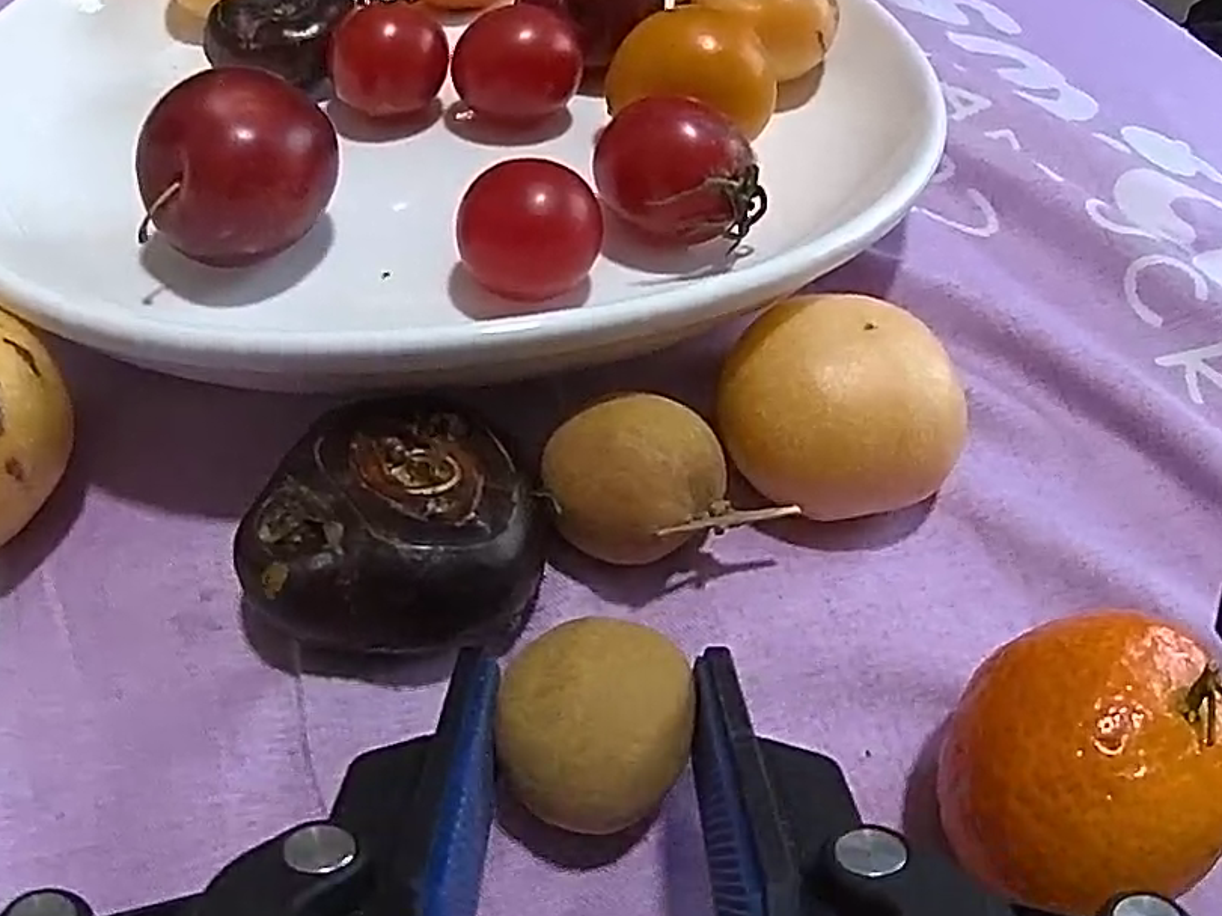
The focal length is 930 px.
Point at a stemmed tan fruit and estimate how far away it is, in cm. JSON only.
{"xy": [629, 478], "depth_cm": 13.7}
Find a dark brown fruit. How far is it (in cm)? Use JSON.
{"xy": [391, 531], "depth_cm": 12.6}
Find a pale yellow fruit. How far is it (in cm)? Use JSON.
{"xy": [840, 403], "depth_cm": 14.5}
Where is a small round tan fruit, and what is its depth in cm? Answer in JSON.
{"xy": [594, 741], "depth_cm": 10.6}
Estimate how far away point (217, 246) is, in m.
0.164
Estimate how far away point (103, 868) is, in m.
0.108
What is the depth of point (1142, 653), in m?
0.105
